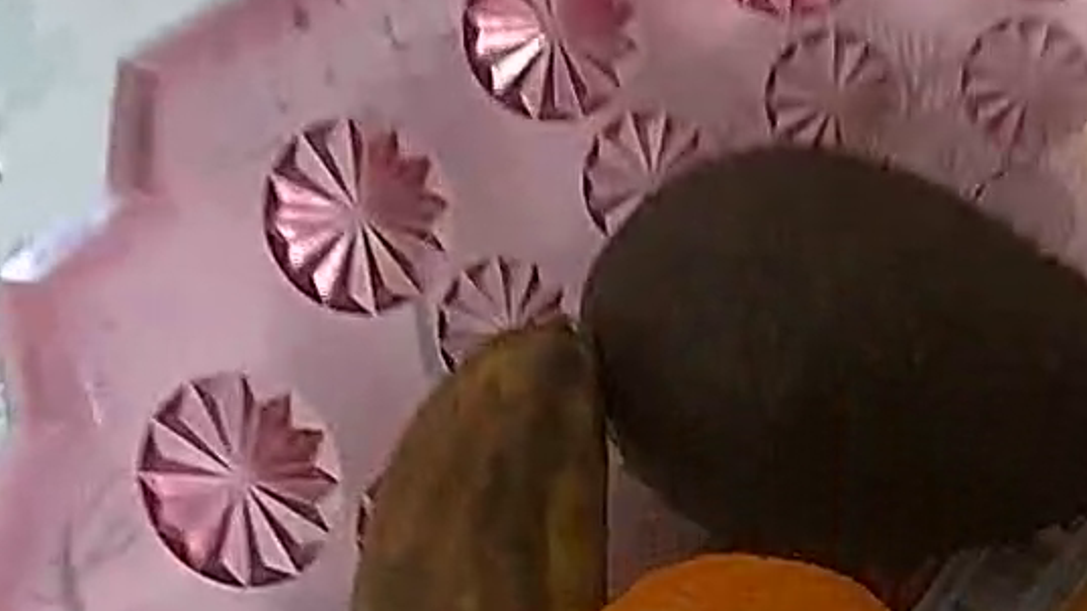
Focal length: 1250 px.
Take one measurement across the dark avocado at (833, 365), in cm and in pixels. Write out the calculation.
True size ~ 7.2 cm
Edges: (621, 230), (1071, 517)
Apparent size = sqrt((1071 - 621)**2 + (517 - 230)**2) = 534 px
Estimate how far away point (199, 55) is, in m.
0.159
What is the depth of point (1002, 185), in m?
0.207
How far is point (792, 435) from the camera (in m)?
0.155
